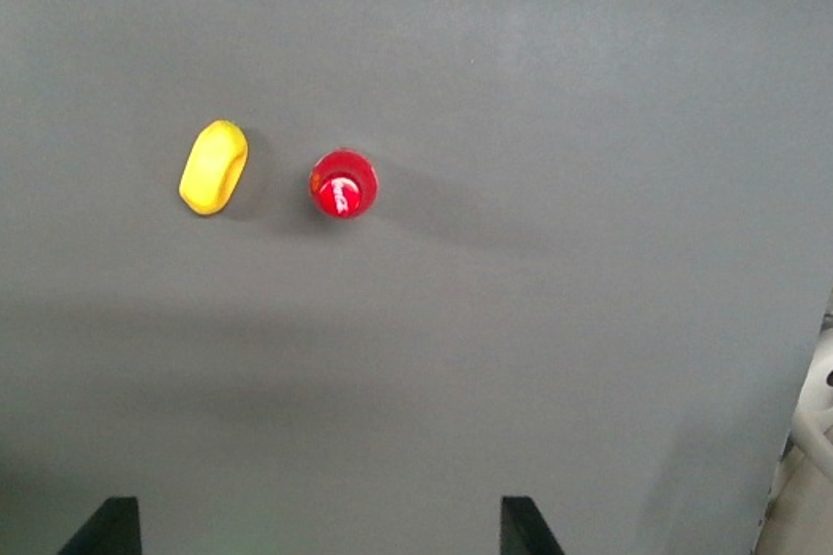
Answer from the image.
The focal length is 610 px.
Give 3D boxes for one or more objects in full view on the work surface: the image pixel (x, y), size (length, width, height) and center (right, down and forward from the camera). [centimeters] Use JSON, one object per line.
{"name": "red bottle", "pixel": [343, 184], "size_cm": [4.4, 3.9, 18.0], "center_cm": [-5.3, -7.6, 46.7]}
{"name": "yellow plastic object", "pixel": [218, 157], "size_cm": [8.0, 4.3, 4.1], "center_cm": [-17.3, -9.7, 52.1]}

